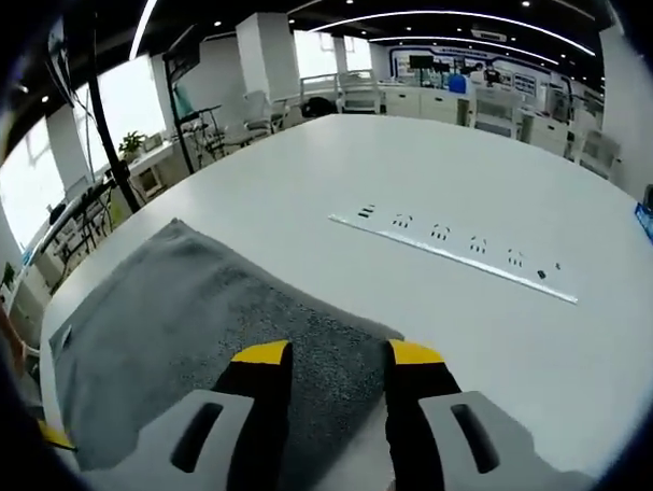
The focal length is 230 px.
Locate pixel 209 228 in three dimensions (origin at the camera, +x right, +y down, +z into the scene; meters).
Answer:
(-0.159, -0.022, 0.282)

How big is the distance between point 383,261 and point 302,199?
15.0 centimetres

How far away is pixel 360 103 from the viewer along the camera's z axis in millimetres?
2268

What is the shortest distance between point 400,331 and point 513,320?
9.5 cm

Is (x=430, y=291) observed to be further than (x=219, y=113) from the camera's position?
No

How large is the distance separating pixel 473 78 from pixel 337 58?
3945 millimetres

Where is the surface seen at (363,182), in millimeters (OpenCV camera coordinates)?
(52, -90, 315)

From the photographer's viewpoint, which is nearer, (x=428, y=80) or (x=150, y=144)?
(x=150, y=144)

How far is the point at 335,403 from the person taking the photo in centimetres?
10.9

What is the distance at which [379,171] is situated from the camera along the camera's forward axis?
1.109ft

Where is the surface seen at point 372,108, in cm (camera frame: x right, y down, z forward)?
(52.2, -156.8, 224.3)

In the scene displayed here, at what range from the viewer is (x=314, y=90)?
2.453 meters

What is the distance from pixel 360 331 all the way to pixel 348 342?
1.3 centimetres

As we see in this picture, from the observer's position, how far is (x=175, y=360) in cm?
14.0

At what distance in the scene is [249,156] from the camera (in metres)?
0.515

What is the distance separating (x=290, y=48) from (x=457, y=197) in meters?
4.840

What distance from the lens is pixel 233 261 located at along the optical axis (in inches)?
8.79

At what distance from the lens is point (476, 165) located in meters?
0.332

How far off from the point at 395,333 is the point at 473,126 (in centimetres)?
242.6

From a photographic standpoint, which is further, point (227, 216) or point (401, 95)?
point (401, 95)

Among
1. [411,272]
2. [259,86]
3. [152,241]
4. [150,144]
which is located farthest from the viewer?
[259,86]

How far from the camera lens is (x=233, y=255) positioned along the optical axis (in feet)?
0.756

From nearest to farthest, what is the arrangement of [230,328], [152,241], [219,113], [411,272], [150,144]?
[230,328], [411,272], [152,241], [150,144], [219,113]
